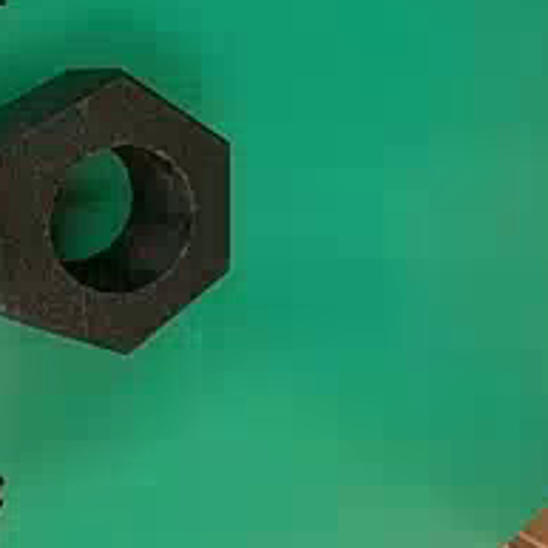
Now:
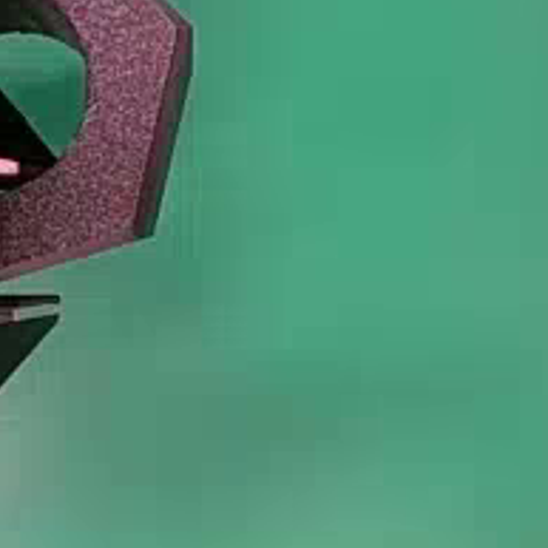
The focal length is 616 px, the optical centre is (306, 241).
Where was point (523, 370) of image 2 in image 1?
[493, 332]
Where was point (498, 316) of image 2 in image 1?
[476, 295]
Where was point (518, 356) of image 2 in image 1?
[489, 322]
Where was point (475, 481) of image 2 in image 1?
[463, 423]
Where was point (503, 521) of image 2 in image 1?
[481, 448]
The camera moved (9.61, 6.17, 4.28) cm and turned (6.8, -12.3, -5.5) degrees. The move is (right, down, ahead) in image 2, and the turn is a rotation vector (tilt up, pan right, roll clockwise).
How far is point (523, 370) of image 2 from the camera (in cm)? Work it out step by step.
In image 1: (493, 332)
Lens distortion: small
Without the rotation = (493, 332) rotated by (-6.8, 12.3, 5.5) degrees = (643, 448)
Parallax in x = 643 - 523 = 120 px
Pixels from centre = 643 - 306 = 337 px
Depth = (focal length * move right - pixels from centre * move ahead) / parallax = (616 * 9.61 - 337 * 4.28) / 120 = (5919.76 - 1442.36) / 120 = 4477.4 / 120 = 37.3 cm
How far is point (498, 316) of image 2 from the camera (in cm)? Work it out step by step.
In image 1: (476, 295)
Lens distortion: small
Without the rotation = (476, 295) rotated by (-6.8, 12.3, 5.5) degrees = (624, 403)
Parallax in x = 624 - 498 = 126 px
Pixels from centre = 624 - 306 = 318 px
Depth = (focal length * move right - pixels from centre * move ahead) / parallax = (616 * 9.61 - 318 * 4.28) / 126 = (5919.76 - 1361.04) / 126 = 4558.72 / 126 = 36.2 cm
